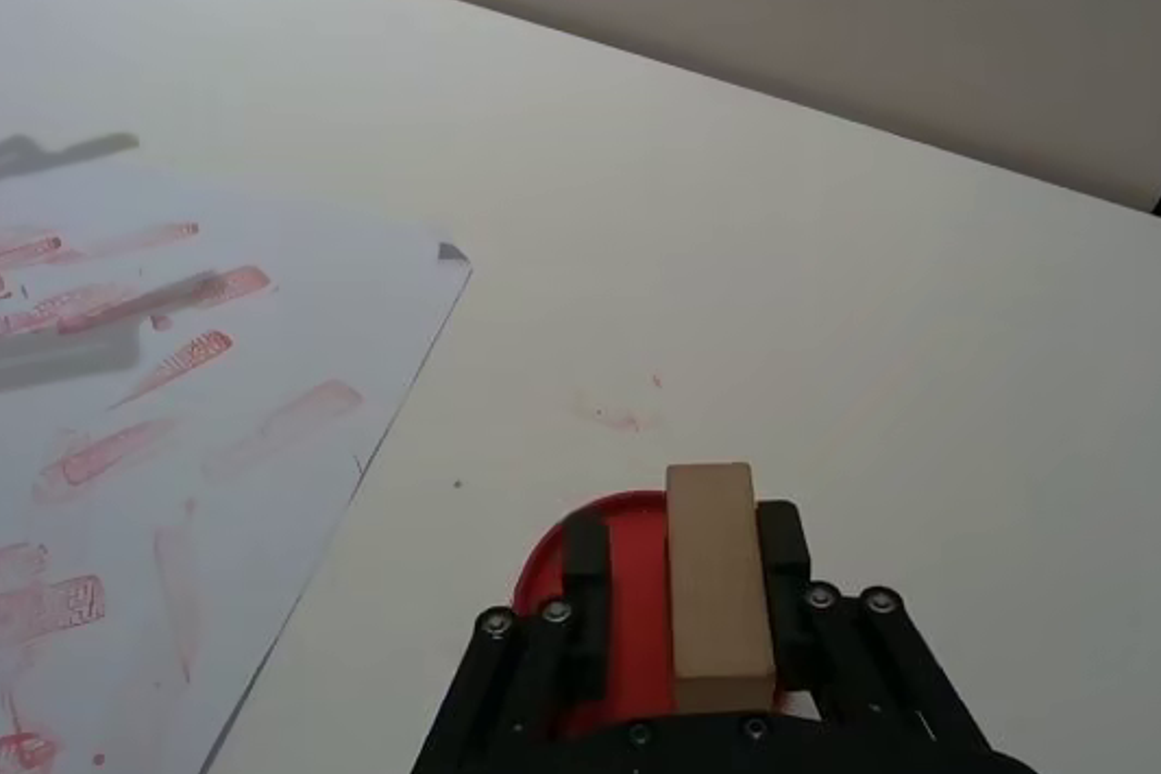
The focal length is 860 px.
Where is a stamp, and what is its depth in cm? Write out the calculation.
Location: (713, 581)
Edges: (669, 589), (763, 585)
Size in pixels = √((763 − 669)² + (589 − 585)²) = 94 px
Actual size ≈ 1.7 cm
Depth = focal length × actual size ÷ size in pixels = 860 × 1.7 ÷ 94 = 15.6 cm
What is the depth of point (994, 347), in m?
0.286
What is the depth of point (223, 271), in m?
0.269
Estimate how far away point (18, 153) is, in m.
0.293
